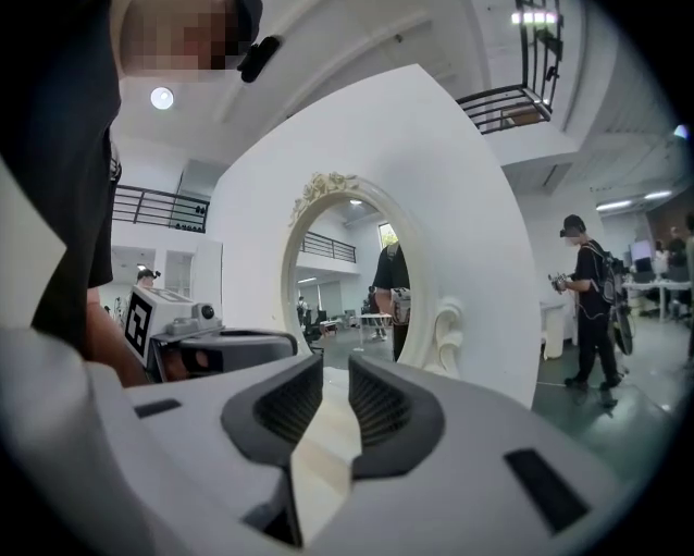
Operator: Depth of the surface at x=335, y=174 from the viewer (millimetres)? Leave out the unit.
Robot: 430
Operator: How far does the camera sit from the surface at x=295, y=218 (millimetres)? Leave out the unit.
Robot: 541
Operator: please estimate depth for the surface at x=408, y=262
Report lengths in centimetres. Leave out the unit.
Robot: 32.1
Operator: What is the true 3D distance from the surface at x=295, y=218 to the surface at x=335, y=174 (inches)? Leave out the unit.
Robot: 8.1
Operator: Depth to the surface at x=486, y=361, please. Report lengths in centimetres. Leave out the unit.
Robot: 23.5
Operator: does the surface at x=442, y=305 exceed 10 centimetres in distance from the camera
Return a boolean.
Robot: True
